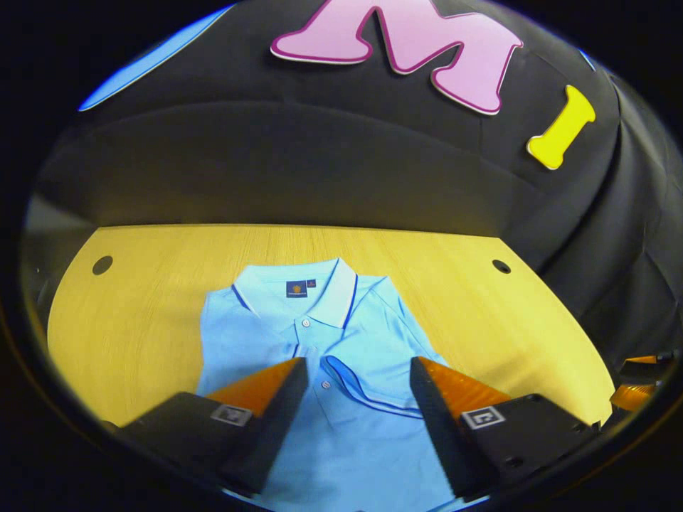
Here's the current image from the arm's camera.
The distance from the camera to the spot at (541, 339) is 9.9 inches.
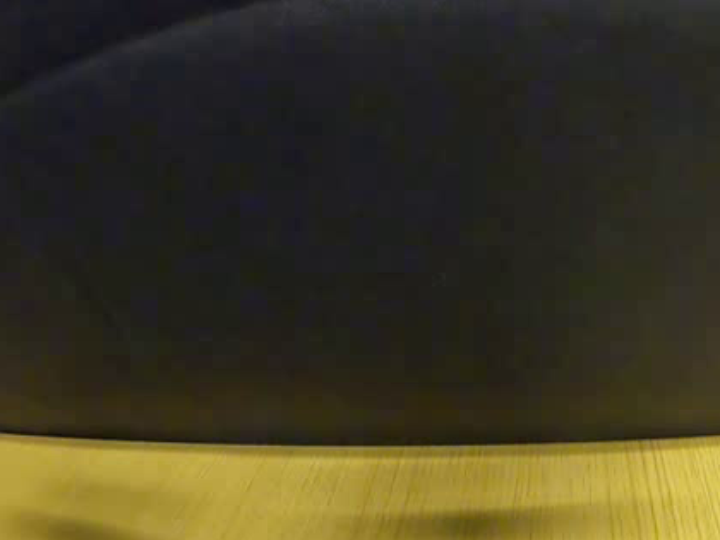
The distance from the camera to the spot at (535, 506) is 8.8 inches.
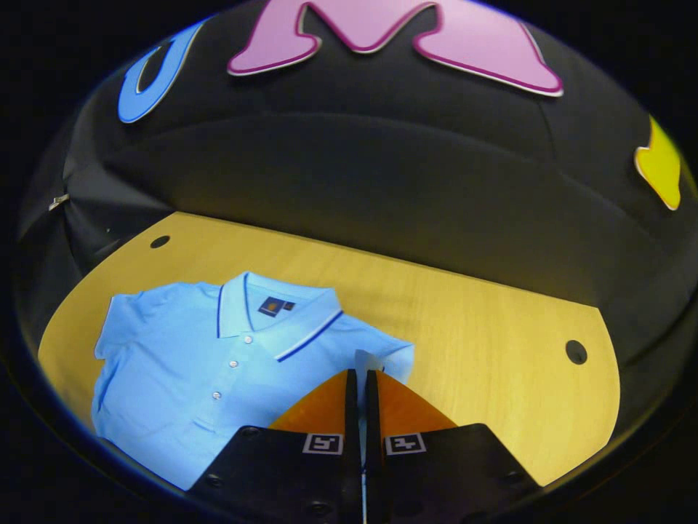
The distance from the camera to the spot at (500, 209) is 9.4 inches.
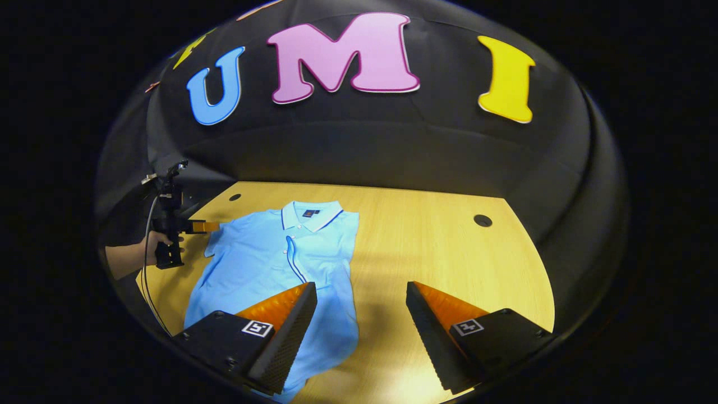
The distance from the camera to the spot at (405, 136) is 16.2 inches.
